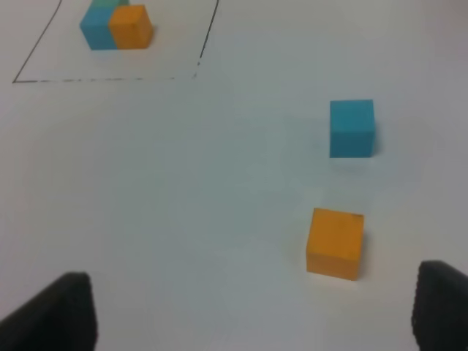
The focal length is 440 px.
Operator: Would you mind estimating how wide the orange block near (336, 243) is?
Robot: Roughly 4.1 centimetres.
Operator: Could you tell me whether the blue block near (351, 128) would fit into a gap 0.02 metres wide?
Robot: no
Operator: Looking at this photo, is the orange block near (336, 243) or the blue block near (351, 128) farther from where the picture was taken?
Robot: The blue block.
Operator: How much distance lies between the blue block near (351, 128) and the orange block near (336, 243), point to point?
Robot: 12.0 centimetres
